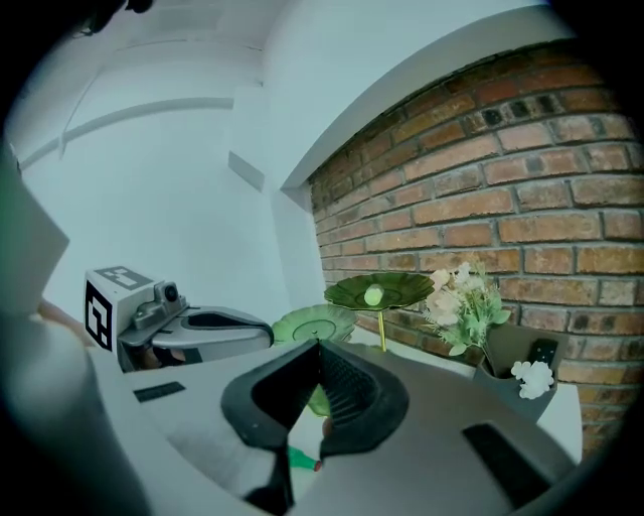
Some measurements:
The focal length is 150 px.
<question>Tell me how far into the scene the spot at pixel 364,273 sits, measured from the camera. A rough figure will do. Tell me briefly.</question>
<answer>About 53 centimeters.</answer>
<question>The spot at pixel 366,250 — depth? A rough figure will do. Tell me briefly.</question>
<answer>Close to 51 centimeters.</answer>
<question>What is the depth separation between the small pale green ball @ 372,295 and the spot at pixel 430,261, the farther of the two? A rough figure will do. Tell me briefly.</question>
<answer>Roughly 13 centimeters.</answer>
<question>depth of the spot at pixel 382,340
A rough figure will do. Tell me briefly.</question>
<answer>Close to 25 centimeters.</answer>
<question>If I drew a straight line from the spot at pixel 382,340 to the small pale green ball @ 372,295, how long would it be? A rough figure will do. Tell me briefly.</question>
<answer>roughly 11 centimeters</answer>
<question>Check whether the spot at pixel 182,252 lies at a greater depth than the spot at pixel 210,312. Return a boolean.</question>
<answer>True</answer>
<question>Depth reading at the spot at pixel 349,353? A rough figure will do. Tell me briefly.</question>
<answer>9 centimeters.</answer>
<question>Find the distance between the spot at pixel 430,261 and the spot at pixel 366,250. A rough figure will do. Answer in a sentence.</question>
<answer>I get 21 centimeters.</answer>
